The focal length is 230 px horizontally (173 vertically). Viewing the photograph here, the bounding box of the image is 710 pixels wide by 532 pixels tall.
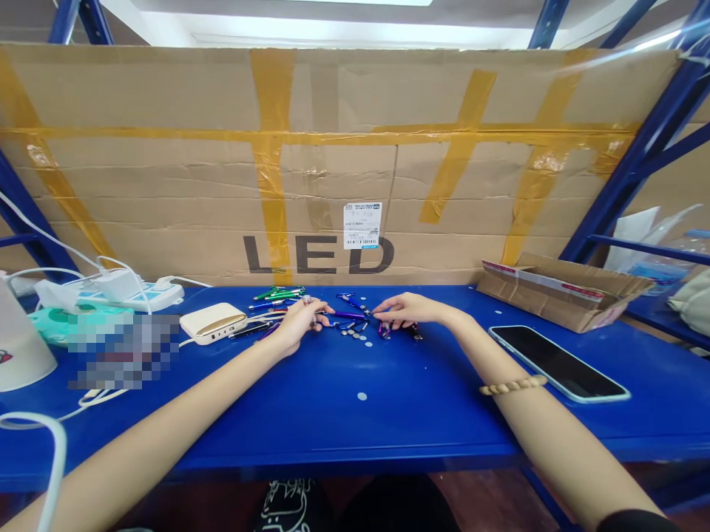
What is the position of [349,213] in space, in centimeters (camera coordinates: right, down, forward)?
(-1.4, -14.1, 47.0)

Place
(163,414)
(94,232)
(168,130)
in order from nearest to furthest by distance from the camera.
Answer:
(163,414)
(168,130)
(94,232)

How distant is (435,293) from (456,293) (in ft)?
0.155

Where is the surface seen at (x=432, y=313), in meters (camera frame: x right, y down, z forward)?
(0.100, 0.084, 0.325)

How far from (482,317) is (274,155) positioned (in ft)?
1.804

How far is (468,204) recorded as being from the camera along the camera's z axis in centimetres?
50.0

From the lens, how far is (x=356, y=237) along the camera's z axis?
1.657 feet

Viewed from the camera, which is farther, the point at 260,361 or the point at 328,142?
the point at 328,142

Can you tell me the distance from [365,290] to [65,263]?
0.665 meters

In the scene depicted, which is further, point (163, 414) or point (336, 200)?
point (336, 200)

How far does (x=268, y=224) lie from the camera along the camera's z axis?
1.524 ft

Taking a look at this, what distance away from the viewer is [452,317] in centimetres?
31.5

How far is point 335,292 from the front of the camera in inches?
21.11

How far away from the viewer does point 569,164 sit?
484mm

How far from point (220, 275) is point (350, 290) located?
1.023ft

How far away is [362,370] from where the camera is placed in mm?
318

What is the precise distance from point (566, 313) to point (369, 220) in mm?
406

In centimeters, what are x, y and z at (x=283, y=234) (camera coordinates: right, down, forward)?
(-15.4, -9.0, 48.2)

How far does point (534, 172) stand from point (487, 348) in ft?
1.461

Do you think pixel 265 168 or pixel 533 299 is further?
pixel 533 299

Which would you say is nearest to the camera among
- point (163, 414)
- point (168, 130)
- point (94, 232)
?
point (163, 414)

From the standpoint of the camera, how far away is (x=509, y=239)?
0.578m

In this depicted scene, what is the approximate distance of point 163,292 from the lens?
0.429 meters
